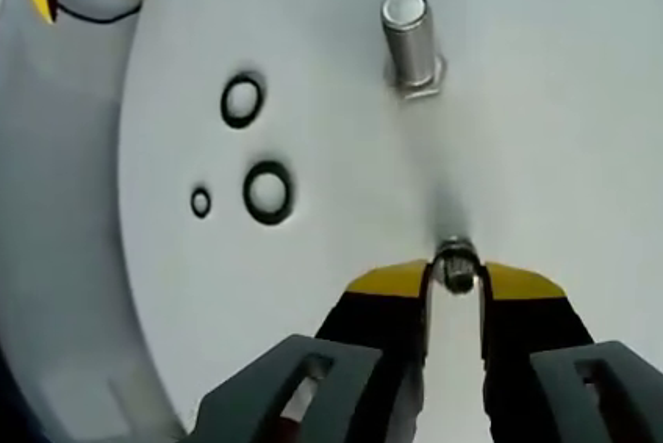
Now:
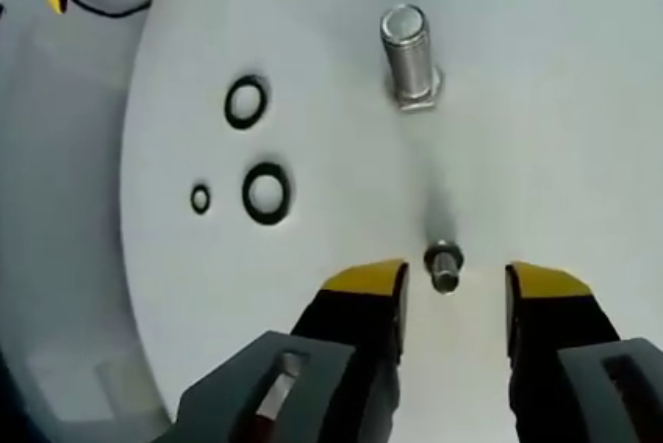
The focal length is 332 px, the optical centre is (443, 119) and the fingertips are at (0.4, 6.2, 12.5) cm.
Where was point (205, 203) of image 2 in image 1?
[206, 206]
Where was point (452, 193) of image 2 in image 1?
[461, 186]
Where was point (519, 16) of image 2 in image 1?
[514, 0]
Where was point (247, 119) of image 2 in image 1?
[245, 117]
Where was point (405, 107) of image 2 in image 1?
[408, 95]
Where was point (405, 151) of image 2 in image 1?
[410, 142]
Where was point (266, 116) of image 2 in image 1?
[264, 113]
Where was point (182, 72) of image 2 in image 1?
[174, 75]
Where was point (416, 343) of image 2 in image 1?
[436, 345]
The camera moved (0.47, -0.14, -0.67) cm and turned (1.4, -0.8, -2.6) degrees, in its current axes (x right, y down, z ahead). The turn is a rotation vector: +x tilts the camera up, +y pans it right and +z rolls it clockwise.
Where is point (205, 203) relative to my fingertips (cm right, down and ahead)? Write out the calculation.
Same point in image 1: (206, 206)
Lens distortion: too large to triangulate
Depth ≈ 16.2 cm
Right of the camera ≈ -14.7 cm
Down from the camera ≈ 5.2 cm
From the fingertips = (right, down, depth) − fingertips = (-14.7, 5.2, 16.2) − (0.4, 6.2, 12.5) = (-15.1, -1.0, 3.7) cm
Is that point where the fingertips would close? no
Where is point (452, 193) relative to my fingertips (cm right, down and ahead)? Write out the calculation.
Same point in image 1: (461, 186)
Lens distortion: too large to triangulate
Depth ≈ 16.8 cm
Right of the camera = (x − centre x) × depth / focal length = (452 − 443) × 16.8 / 332 = 0.5 cm
Down from the camera = (y − centre y) × depth / focal length = (193 − 119) × 16.8 / 332 = 3.7 cm
From the fingertips = (right, down, depth) − fingertips = (0.5, 3.7, 16.8) − (0.4, 6.2, 12.5) = (0.1, -2.5, 4.3) cm
Is that point where the fingertips would close? no
